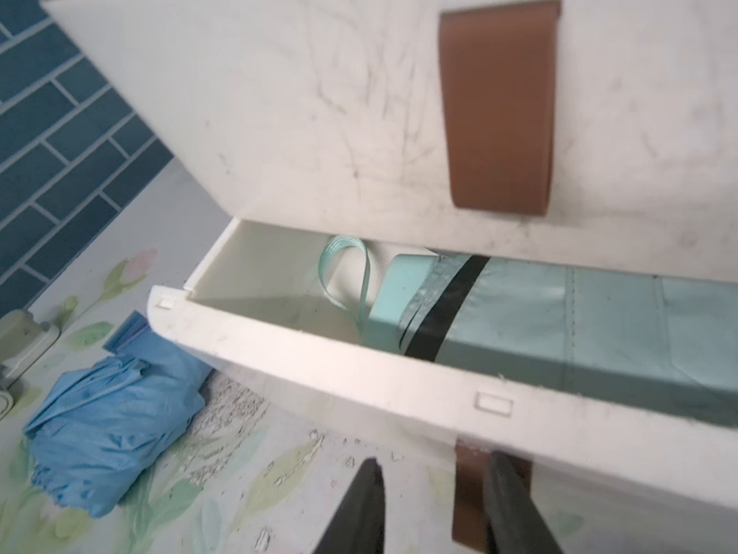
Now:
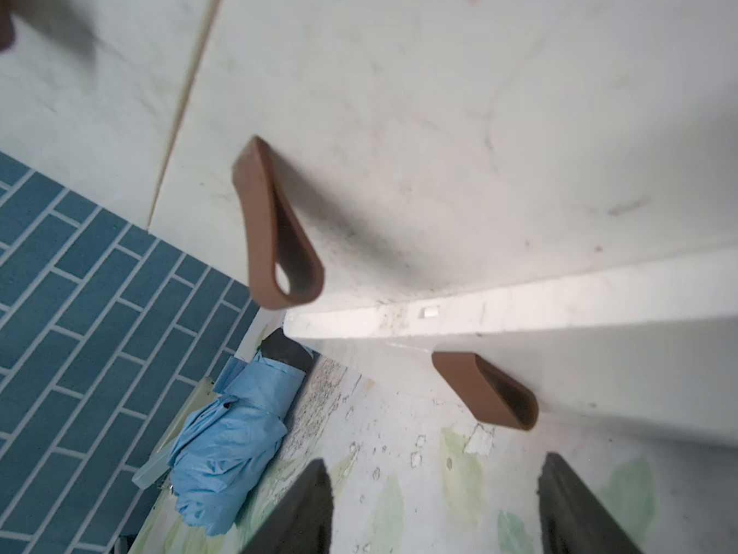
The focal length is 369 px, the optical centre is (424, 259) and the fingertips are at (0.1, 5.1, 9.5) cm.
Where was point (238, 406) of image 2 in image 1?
[152, 374]
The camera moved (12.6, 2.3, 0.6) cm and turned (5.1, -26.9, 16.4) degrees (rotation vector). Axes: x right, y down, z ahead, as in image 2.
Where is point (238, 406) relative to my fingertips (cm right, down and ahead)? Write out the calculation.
Same point in image 1: (152, 374)
Lens distortion: small
Corrected for the turn = (152, 374) rotated by (-5.1, 26.9, -16.4) degrees = (395, 428)
Disparity in x = 395 - 238 = 157 px
Pixels from centre = 395 - 424 = -29 px
Depth = (focal length · move right - pixels from centre · move ahead) / disparity = (369 · 12.6 - (-29) · 0.6) / 157 = (4649.4 - (-17.4)) / 157 = 4666.8 / 157 = 29.7 cm
Right of the camera ≈ -15.0 cm
Down from the camera ≈ 11.1 cm
Offset = (right, down, depth) - fingertips = (-15.0, 11.1, 29.7) - (0.1, 5.1, 9.5) = (-15.1, 6.0, 20.2) cm
Between the fingers? no
